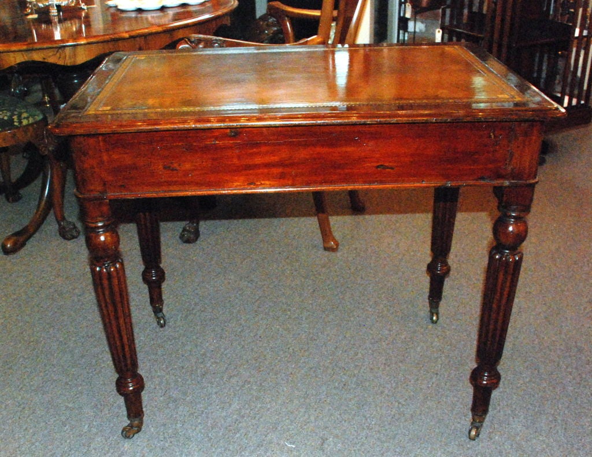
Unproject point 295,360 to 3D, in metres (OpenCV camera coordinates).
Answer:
(0.00, 0.38, 1.85)

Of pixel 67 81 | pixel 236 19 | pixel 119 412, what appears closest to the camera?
pixel 119 412

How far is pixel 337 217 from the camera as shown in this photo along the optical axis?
8.86 feet

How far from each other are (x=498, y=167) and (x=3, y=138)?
1803 millimetres

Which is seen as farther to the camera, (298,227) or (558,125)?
(558,125)

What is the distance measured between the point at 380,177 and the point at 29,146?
246 cm

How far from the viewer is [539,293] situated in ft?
6.95

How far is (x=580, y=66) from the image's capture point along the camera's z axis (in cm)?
396

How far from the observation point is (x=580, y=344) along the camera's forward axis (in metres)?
1.87

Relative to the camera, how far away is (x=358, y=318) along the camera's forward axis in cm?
203

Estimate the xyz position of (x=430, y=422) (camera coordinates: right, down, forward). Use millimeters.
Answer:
(343, 491, 1614)

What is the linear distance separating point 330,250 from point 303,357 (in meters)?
0.64

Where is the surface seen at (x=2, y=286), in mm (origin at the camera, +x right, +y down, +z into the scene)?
(-1036, 205, 2246)

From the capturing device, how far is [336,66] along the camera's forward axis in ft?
4.98

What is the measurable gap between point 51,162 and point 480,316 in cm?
184

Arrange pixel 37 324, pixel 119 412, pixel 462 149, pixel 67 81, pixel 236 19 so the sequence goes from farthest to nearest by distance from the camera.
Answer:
pixel 236 19
pixel 67 81
pixel 37 324
pixel 119 412
pixel 462 149

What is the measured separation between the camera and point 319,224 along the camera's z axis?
241 cm

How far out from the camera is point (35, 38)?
2186 mm

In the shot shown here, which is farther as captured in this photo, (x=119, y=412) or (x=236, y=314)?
(x=236, y=314)

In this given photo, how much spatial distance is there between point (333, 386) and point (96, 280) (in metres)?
0.73

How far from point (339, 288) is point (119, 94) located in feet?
3.63

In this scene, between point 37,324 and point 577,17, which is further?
point 577,17

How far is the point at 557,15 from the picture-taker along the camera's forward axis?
10.3ft
